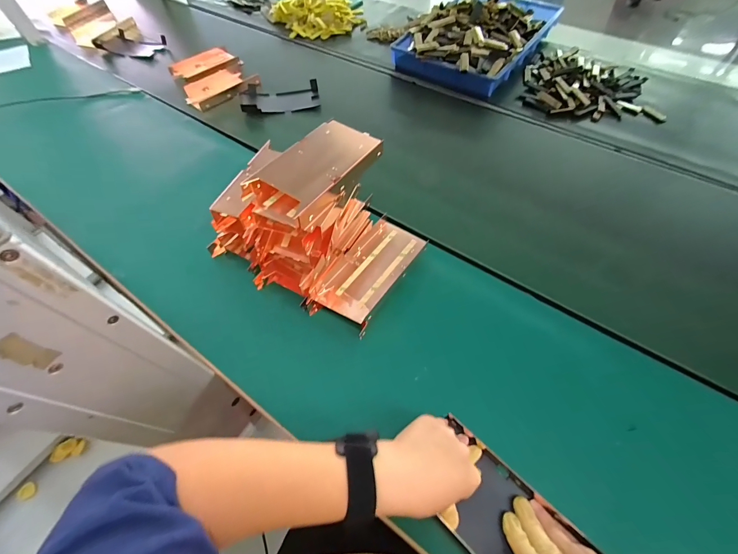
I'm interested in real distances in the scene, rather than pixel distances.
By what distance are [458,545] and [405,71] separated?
2.917ft

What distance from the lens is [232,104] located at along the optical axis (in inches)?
29.62

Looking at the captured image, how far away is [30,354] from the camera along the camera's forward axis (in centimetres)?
22.5

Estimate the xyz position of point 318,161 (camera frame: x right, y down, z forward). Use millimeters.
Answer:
(-61, -140, 390)

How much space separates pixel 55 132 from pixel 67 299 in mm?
634

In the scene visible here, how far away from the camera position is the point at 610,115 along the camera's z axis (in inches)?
25.99

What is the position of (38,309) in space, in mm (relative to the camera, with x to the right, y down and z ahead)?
(-221, 22, 216)

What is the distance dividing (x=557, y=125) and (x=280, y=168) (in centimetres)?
61.3

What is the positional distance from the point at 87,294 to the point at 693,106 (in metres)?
1.073

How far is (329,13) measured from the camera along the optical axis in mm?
900

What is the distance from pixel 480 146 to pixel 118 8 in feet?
4.267

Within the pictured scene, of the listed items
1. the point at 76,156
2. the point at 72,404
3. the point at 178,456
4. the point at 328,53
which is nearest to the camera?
the point at 178,456

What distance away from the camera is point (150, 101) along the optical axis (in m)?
0.747

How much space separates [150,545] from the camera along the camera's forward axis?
7.04 inches

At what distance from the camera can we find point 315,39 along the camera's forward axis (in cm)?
89.0

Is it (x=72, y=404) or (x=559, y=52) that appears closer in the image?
(x=72, y=404)

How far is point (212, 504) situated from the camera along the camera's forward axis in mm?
223

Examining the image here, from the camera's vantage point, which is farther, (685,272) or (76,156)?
(76,156)

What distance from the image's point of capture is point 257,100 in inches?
29.86

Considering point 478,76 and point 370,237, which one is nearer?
point 370,237

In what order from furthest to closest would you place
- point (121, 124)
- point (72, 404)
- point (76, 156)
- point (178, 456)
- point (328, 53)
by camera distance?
point (328, 53), point (121, 124), point (76, 156), point (72, 404), point (178, 456)

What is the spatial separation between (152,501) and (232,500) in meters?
0.052

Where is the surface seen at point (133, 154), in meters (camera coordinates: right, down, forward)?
(-0.456, -0.238, 0.628)
